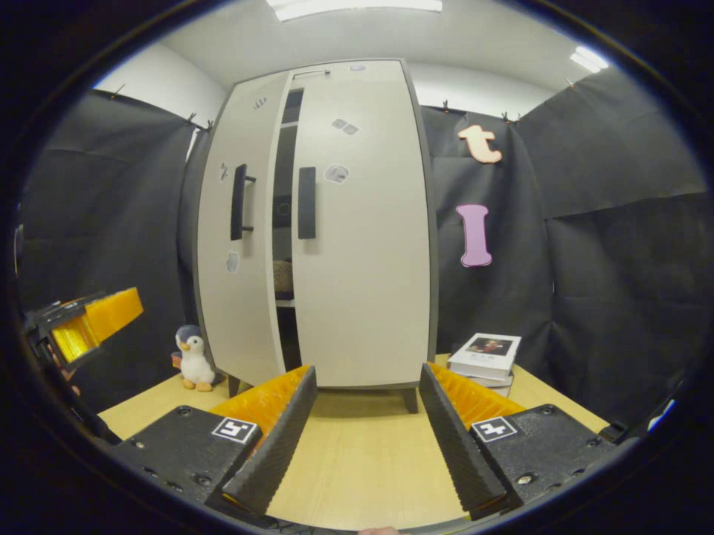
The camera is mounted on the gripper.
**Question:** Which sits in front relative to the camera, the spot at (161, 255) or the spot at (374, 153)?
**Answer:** the spot at (374, 153)

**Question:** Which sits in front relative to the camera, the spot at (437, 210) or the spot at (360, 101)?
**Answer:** the spot at (360, 101)

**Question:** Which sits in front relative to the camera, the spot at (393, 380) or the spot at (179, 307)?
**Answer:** the spot at (393, 380)

